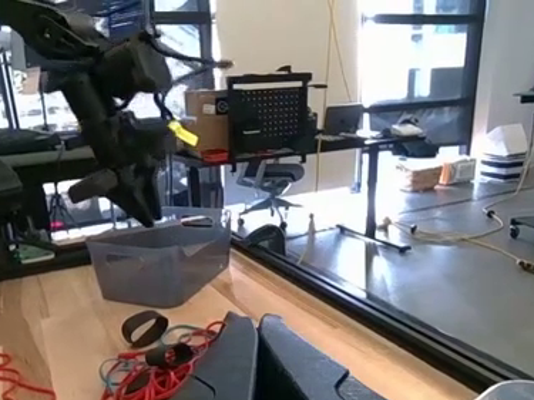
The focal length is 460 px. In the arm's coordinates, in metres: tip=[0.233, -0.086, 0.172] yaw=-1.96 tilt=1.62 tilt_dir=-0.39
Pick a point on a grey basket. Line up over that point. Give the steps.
Grey basket: at (157, 262)
Spot straight below the gripper: below the image
Error right in the image ≈ -0.087 m
Error up in the image ≈ 0.424 m
Image right, in the arm's axes = (cos(yaw), sin(yaw)) = (cos(-1.96), sin(-1.96)) = (-0.379, -0.925)
Image up, in the arm's axes = (-sin(yaw), cos(yaw)) = (0.925, -0.379)
Move = error right × image right + error up × image up = -0.087 × (-0.379, -0.925) + 0.424 × (0.925, -0.379) = (0.425, -0.080) m
New position = tip + move = (0.233, -0.086) + (0.425, -0.080) = (0.658, -0.166) m
Length of the move = √(0.425² + (-0.080)²) = 0.432 m
Already lined up (within 0.02 m)? 0.432 ≥ 0.02, so no
